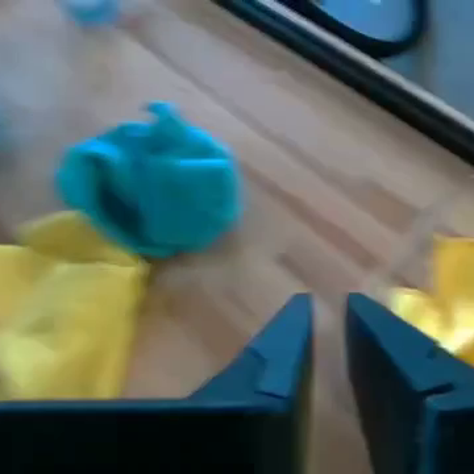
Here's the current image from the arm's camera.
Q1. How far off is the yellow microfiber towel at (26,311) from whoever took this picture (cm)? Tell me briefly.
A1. The yellow microfiber towel at (26,311) sits about 31.9 centimeters away.

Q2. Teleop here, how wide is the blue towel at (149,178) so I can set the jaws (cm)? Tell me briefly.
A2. Roughly 12.4 centimeters.

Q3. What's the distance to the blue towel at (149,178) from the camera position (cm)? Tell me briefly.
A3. It's about 32.7 centimeters away.

